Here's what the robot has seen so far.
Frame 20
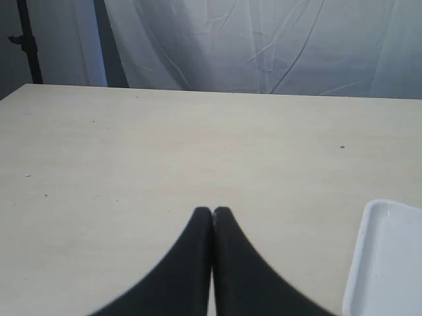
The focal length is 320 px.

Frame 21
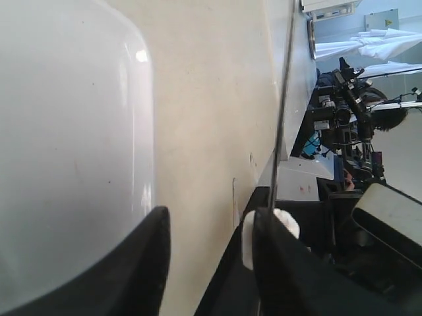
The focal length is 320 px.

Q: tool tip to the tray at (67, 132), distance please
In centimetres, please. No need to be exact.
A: 12 cm in a straight line.
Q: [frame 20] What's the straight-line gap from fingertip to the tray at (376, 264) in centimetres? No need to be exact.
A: The fingertips are 26 cm from the tray at (376, 264).
